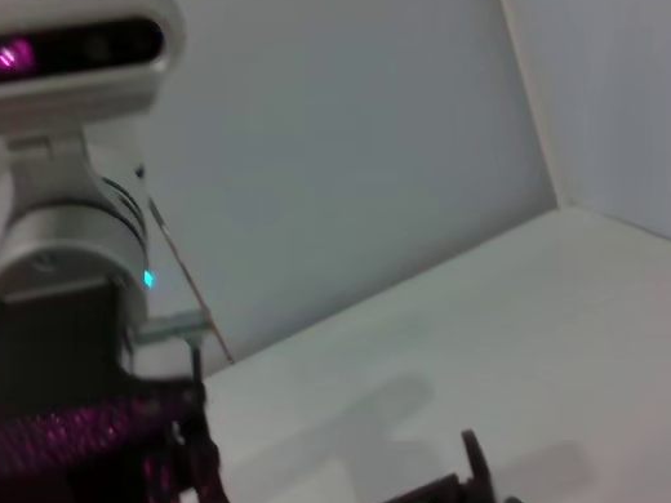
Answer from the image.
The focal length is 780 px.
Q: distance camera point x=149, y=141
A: 675 mm
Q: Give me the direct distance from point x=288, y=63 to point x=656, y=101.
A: 298 mm
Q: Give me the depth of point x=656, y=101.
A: 586 mm
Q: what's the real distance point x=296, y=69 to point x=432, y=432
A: 334 mm
